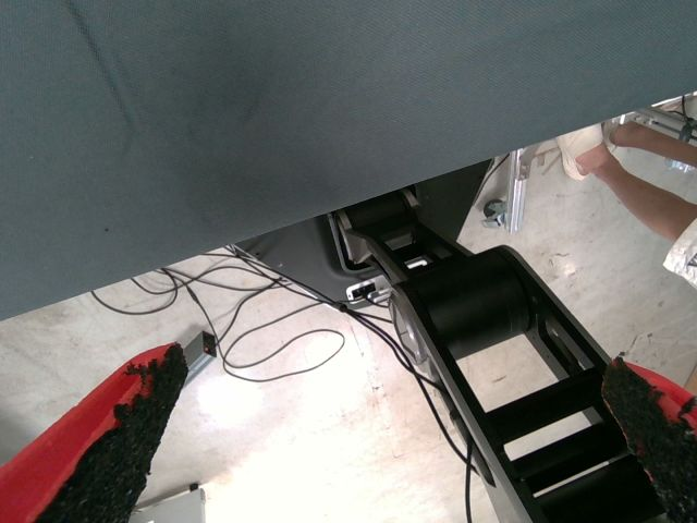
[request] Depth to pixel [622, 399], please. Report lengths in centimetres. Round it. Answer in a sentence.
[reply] It's 9 centimeters away.
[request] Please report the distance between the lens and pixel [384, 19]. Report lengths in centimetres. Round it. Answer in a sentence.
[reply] Its depth is about 18 centimeters.
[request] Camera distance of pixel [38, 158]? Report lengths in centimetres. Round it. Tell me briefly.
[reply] Around 17 centimeters.
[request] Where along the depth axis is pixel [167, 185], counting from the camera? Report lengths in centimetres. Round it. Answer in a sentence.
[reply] It's 19 centimeters away.
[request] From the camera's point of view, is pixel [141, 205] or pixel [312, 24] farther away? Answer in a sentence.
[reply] That's pixel [141, 205].
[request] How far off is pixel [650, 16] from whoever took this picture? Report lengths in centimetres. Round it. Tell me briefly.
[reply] Roughly 22 centimeters from the viewpoint.
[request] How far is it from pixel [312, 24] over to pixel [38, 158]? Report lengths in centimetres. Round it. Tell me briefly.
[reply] Around 12 centimeters.
